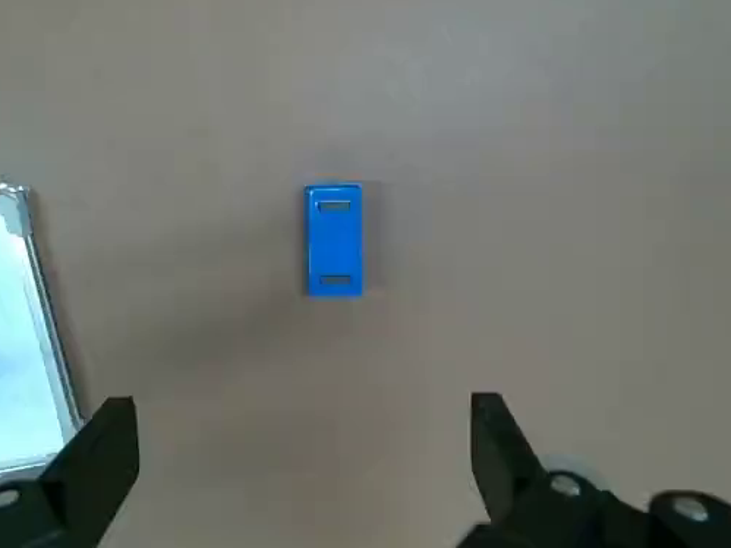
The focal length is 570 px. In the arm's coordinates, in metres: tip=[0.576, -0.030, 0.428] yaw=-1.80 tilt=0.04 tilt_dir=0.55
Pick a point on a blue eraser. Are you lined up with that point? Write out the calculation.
Blue eraser: pixel (333, 204)
Where the gripper would land: (344, 220)
Error right in the image: about -0.010 m
Error up in the image: about 0.016 m
Image right, in the arm's axes = (cos(yaw), sin(yaw)) = (cos(-1.80), sin(-1.80)) = (-0.227, -0.974)
Image up, in the arm's axes = (-sin(yaw), cos(yaw)) = (0.974, -0.227)
Move = error right * image right + error up * image up = -0.010 * (-0.227, -0.974) + 0.016 * (0.974, -0.227) = (0.018, 0.006) m
New position = tip + move = (0.576, -0.030) + (0.018, 0.006) = (0.594, -0.024) m
Length of the move = sqrt(0.018^2 + 0.006^2) = 0.019 m
Lined up (within 0.02 m)? 0.019 < 0.02, so yes
